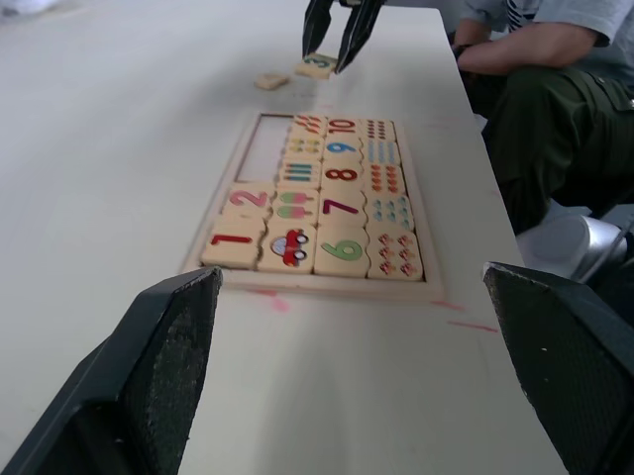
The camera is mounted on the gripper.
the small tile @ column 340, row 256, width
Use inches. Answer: 1.0 inches
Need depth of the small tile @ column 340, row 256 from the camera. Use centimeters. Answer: 20.6 centimeters
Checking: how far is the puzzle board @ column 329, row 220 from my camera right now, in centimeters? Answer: 22.8 centimeters
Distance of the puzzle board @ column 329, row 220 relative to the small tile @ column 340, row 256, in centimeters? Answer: 3.1 centimeters
